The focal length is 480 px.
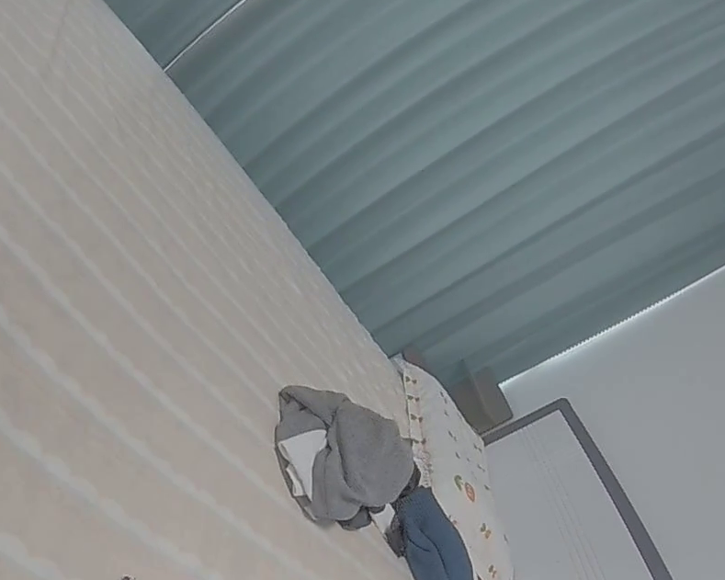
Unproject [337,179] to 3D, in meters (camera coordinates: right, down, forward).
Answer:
(-0.081, -0.378, 1.667)

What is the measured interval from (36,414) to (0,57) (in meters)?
0.55

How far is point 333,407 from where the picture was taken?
2.260 ft

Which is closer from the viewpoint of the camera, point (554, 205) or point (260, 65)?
point (260, 65)

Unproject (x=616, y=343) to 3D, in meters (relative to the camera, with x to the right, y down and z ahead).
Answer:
(1.001, 0.165, 1.784)

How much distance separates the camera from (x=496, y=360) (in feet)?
6.35

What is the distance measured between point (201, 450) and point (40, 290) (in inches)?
8.86

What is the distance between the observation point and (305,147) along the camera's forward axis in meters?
1.63

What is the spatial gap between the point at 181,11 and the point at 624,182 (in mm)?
1597

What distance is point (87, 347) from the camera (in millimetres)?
398

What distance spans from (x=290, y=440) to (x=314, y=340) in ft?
1.38

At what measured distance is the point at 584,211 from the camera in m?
1.73

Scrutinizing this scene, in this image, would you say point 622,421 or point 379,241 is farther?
point 379,241

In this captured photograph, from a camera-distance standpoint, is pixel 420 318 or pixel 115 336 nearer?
pixel 115 336

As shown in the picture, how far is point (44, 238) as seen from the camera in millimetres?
431

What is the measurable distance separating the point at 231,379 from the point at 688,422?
1.38 m

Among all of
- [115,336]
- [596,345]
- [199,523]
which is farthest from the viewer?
[596,345]

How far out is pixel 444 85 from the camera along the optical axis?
157.3cm

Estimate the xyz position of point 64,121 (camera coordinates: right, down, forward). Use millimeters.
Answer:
(-401, -258, 603)

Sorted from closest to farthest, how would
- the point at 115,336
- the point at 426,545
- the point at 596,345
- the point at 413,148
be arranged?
the point at 115,336, the point at 426,545, the point at 413,148, the point at 596,345

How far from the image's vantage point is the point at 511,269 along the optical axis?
1.80 m

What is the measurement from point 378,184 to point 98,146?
112.1 cm

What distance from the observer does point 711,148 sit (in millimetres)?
1632
